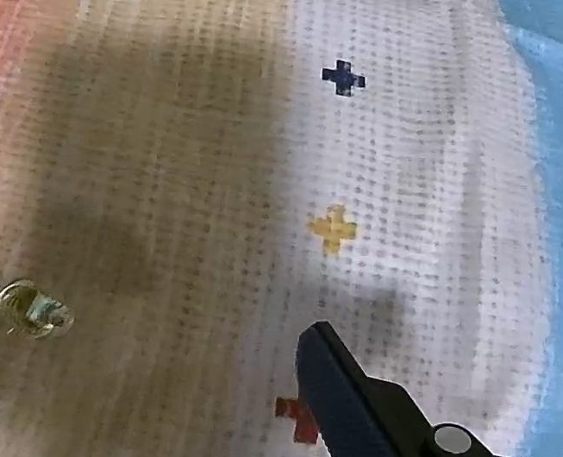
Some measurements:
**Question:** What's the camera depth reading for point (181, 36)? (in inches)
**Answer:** 7.3

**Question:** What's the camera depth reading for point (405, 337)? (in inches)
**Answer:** 6.5

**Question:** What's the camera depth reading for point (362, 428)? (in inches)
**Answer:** 3.7

